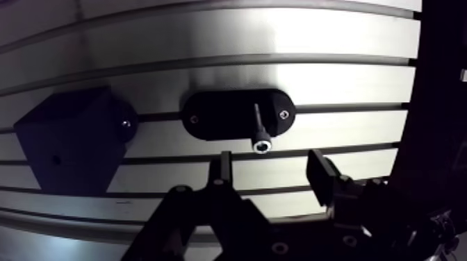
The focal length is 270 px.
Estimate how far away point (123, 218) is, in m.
0.321
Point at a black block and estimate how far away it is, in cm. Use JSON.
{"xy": [65, 146], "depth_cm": 18.6}
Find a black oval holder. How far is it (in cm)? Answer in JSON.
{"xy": [236, 114], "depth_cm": 22.9}
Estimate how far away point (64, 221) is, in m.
0.337
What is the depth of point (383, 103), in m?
0.250
